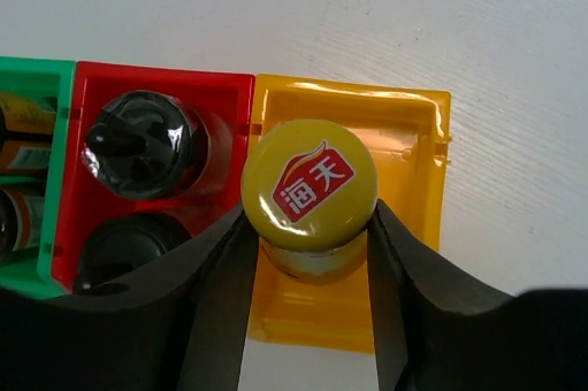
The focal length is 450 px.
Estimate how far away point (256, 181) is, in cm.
11.9
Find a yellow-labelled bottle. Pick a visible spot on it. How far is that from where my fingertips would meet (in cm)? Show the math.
Where the fingertips would meet: at (313, 208), depth ≈ 14.9 cm
Yellow-labelled bottle: at (311, 183), depth ≈ 11.9 cm
Forward = object depth − fingertip depth = 11.9 − 14.9 = -3.0 cm
Right of the fingertips ≈ 0.1 cm
Down from the fingertips ≈ -1.0 cm
Distance = √(forward² + right² + down²) = √((-3.0)² + 0.1² + (-1.0)²) = 3.2 cm
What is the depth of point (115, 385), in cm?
5.4
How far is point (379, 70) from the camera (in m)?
0.349
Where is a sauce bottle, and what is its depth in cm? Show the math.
Position in the image: (8, 128)
Edges: (9, 93), (9, 174)
Size in pixels = 174 − 93 = 81 px
Actual size ≈ 5.2 cm
Depth = focal length × actual size / size in pixels = 450 × 5.2 / 81 = 28.9 cm
